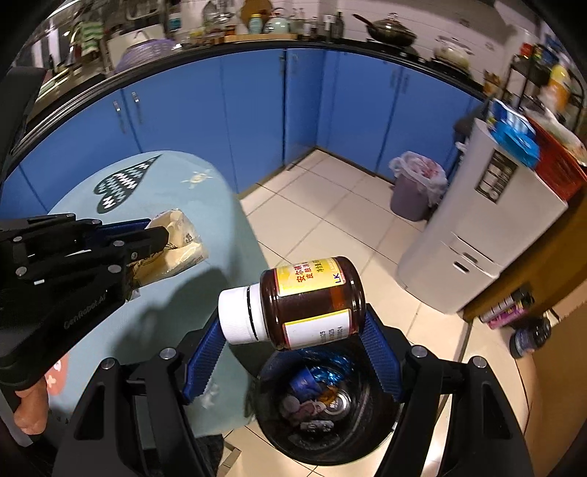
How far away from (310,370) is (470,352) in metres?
0.738

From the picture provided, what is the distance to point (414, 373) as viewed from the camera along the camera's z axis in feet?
0.208

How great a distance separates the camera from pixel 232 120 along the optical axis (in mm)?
811

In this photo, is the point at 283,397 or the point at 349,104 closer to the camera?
the point at 283,397

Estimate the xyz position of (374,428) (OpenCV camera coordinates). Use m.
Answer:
(0.144, 0.315, 0.285)

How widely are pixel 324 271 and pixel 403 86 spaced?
1.236 meters

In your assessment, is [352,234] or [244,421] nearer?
[244,421]

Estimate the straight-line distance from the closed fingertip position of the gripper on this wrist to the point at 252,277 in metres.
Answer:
0.167

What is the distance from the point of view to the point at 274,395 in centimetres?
40.0

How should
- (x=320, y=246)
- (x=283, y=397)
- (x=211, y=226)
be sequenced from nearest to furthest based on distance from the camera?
(x=211, y=226), (x=283, y=397), (x=320, y=246)

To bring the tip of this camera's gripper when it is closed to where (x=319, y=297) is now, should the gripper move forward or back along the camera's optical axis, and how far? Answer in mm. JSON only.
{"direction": "back", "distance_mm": 33}

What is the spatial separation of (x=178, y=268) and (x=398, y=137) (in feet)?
4.275

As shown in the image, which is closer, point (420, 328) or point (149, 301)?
point (149, 301)

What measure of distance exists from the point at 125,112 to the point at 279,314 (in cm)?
74.0

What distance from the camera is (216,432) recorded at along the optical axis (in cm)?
19.7

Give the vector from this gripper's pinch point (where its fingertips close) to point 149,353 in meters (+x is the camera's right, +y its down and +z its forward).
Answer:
(-0.133, 0.059, 0.030)

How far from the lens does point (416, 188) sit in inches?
37.75

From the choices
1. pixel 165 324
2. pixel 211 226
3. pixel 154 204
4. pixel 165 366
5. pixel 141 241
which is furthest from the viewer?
pixel 154 204

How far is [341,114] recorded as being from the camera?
1184mm

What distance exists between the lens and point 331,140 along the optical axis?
4.513ft

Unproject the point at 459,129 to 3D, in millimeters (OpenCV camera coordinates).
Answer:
(789, -570, 741)

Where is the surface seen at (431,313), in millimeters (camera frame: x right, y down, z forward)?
(596, 277, 813)

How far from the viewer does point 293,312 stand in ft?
0.311

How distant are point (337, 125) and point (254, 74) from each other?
2.277 feet

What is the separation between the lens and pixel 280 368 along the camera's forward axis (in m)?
0.392

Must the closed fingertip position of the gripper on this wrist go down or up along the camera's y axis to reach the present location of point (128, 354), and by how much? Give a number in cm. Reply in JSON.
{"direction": "down", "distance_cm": 6.4}

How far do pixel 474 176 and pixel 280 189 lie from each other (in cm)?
98.1
